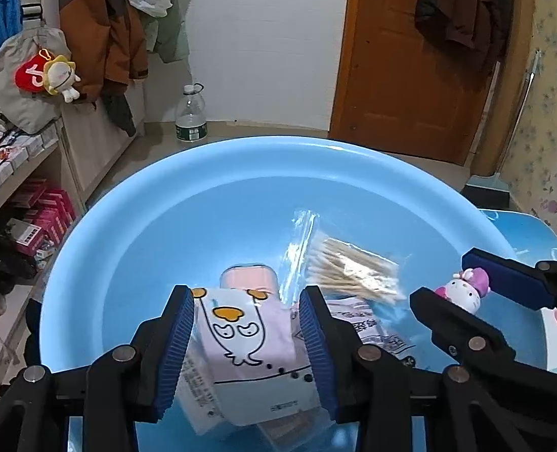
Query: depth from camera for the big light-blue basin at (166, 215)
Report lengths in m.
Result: ~0.183m.
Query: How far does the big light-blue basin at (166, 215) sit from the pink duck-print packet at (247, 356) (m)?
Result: ~0.105m.
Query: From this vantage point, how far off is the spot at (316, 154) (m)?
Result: ~0.221m.
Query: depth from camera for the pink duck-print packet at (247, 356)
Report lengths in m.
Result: ~0.118m.
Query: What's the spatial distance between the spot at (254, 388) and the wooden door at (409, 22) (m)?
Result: ~1.538m.
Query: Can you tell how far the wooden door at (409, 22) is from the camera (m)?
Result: ~1.113m.
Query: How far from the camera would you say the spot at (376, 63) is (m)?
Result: ~1.265m.
